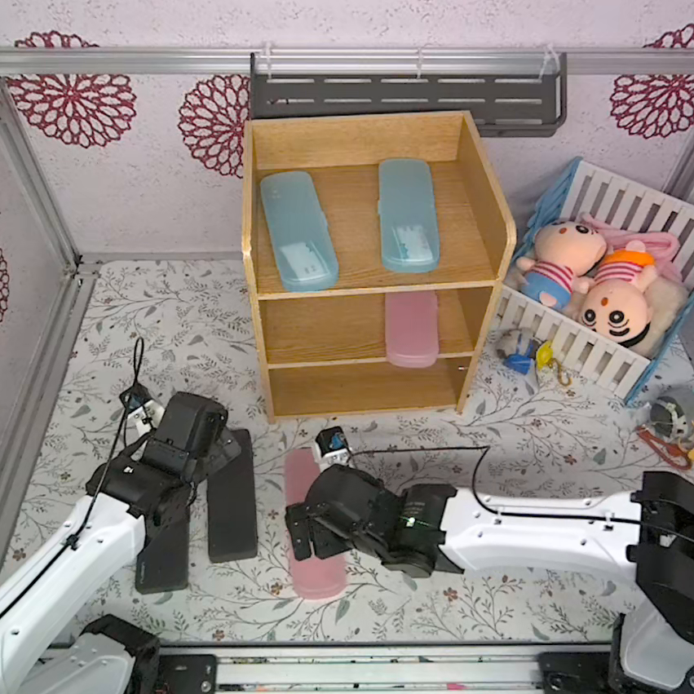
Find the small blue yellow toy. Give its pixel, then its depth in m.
(538, 354), 1.040 m
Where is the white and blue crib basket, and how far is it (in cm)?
(606, 265), 104.6 cm
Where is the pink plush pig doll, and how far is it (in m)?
(565, 251), 1.050 m
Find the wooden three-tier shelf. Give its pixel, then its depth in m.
(324, 355), 0.877 m
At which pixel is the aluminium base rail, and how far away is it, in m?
(311, 691), 0.770 m
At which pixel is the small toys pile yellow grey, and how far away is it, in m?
(678, 439), 0.964 m
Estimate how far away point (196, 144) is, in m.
1.092
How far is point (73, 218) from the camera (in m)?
1.214
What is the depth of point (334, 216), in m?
0.843
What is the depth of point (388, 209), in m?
0.831
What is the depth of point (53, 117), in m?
1.042
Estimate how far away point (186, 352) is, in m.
1.097
